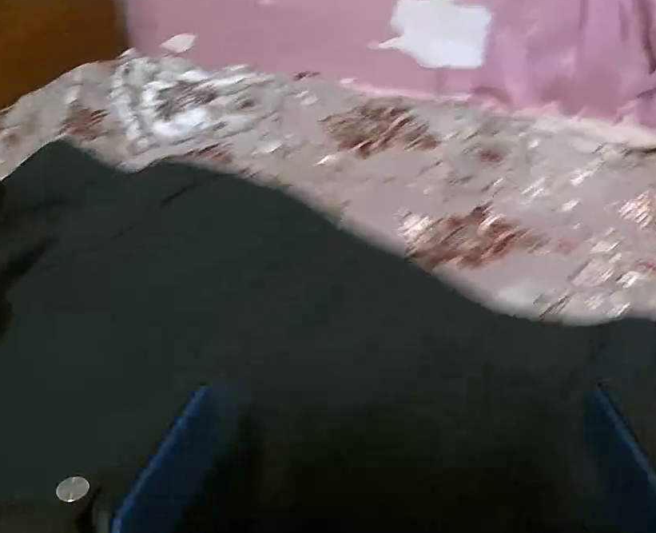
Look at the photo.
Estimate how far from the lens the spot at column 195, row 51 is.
~125.3 centimeters
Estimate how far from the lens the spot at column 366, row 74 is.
~107.2 centimeters
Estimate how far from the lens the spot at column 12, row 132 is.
~90.9 centimeters
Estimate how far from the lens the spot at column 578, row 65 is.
~81.2 centimeters
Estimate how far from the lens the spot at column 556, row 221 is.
~54.0 centimeters
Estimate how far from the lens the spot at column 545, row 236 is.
~50.7 centimeters
